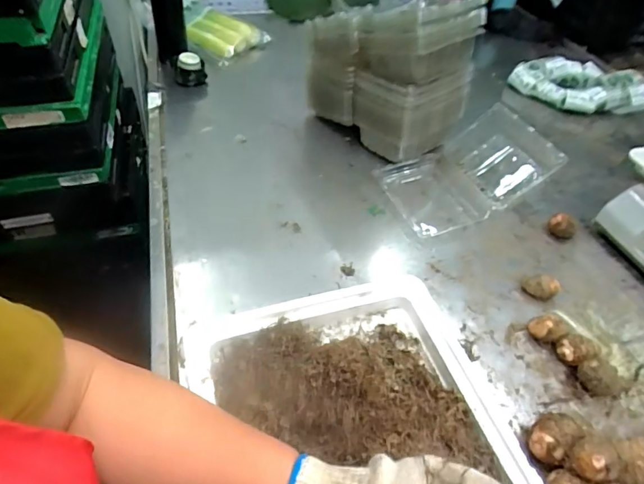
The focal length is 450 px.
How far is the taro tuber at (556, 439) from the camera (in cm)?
48.0
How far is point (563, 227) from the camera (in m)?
0.704
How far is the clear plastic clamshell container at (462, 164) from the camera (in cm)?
77.5
